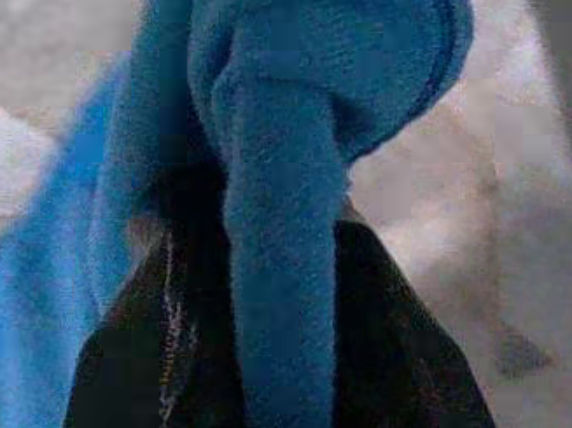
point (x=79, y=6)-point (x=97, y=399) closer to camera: point (x=97, y=399)
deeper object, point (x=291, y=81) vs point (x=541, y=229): point (x=541, y=229)
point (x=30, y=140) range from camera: 29.2 inches
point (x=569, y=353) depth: 29.2 inches
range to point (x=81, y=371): 2.5 inches
